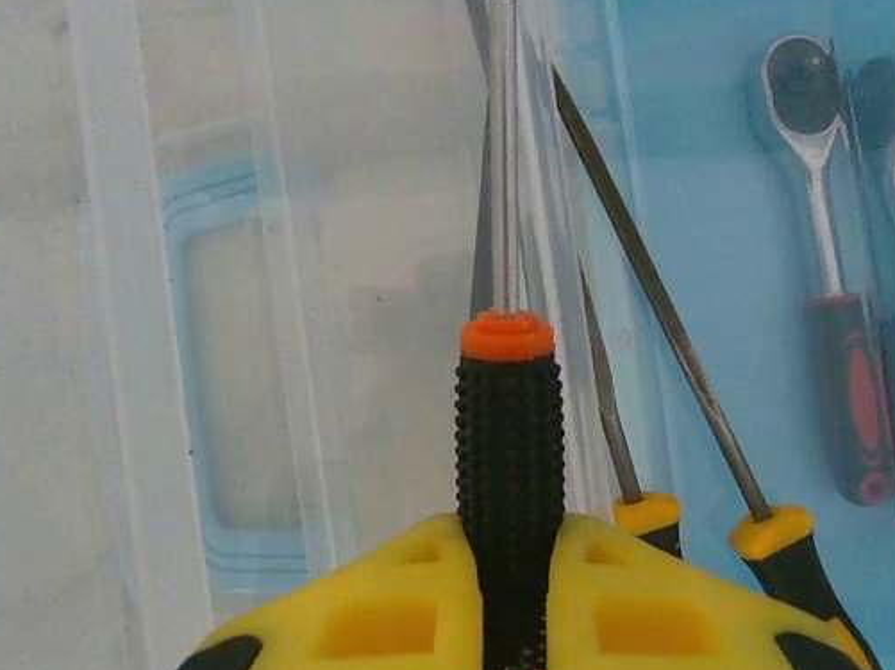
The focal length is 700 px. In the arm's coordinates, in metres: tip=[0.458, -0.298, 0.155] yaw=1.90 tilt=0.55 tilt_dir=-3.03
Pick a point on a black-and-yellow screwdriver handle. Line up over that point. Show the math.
Black-and-yellow screwdriver handle: at (776, 547)
Going straight down, the gripper lands at: (515, 560)
Offset right in the picture ≈ 0.059 m
Offset up in the picture ≈ -0.012 m
Picture right, in the arm's axes = (cos(yaw), sin(yaw)) = (cos(1.90), sin(1.90)) = (-0.323, 0.946)
Picture up, in the arm's axes = (-sin(yaw), cos(yaw)) = (-0.946, -0.323)
Move = offset right · picture right + offset up · picture up = 0.059 · (-0.323, 0.946) + (-0.012) · (-0.946, -0.323) = (-0.008, 0.060) m
Goal = tip + move = (0.458, -0.298) + (-0.008, 0.060) = (0.450, -0.238) m
Length of the move = √((-0.008)² + 0.060²) = 0.061 m
Lined up already (within 0.02 m)? 0.061 ≥ 0.02, so no
